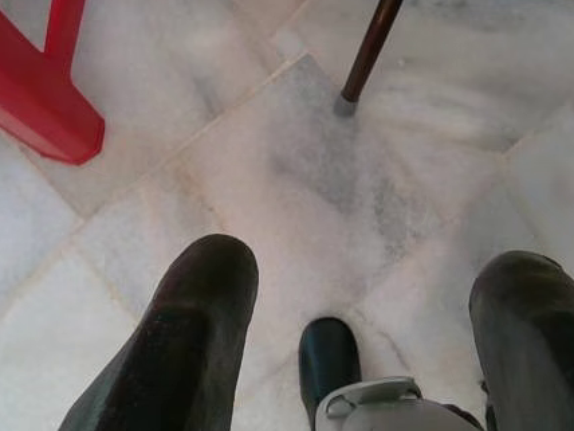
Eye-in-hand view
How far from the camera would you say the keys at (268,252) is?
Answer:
I don't see any keys in this image.
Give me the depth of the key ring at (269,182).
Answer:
The camera can't see the key ring from here.
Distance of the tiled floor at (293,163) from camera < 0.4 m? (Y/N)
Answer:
N.
